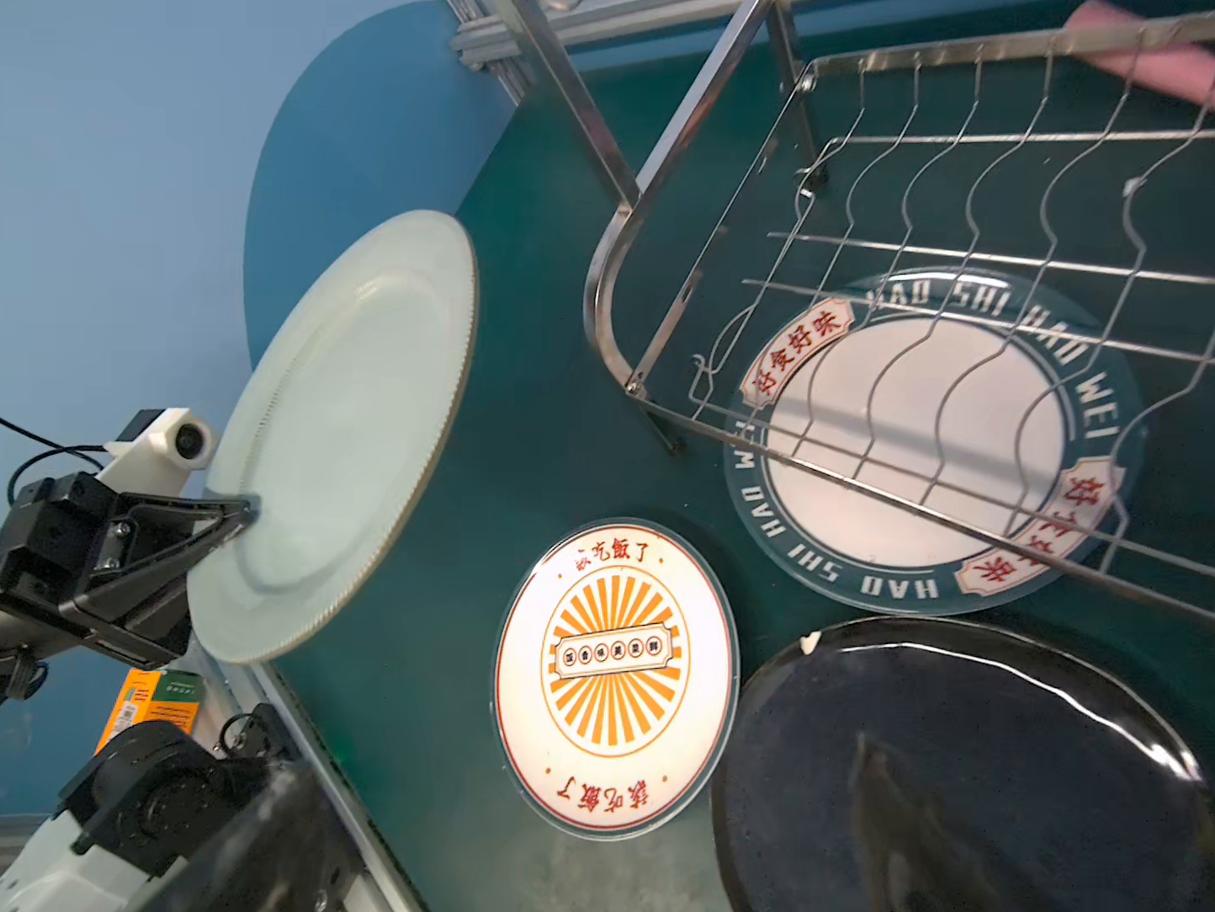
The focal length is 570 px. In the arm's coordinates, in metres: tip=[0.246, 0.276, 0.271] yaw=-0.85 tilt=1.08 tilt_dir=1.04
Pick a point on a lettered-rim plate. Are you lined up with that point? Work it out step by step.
Lettered-rim plate: at (933, 439)
Spot straight below the gripper: (828, 803)
Gap right in the image ≈ 0.094 m
Gap up in the image ≈ 0.165 m
Image right, in the arm's axes = (cos(yaw), sin(yaw)) = (cos(-0.85), sin(-0.85)) = (0.660, -0.751)
Image up, in the arm's axes = (-sin(yaw), cos(yaw)) = (0.751, 0.660)
Move = gap right * image right + gap up * image up = 0.094 * (0.660, -0.751) + 0.165 * (0.751, 0.660) = (0.186, 0.038) m
Goal = tip + move = (0.246, 0.276) + (0.186, 0.038) = (0.432, 0.314) m
Distance to move = sqrt(0.186^2 + 0.038^2) = 0.190 m
Lined up (within 0.02 m)? 0.190 >= 0.02, so no
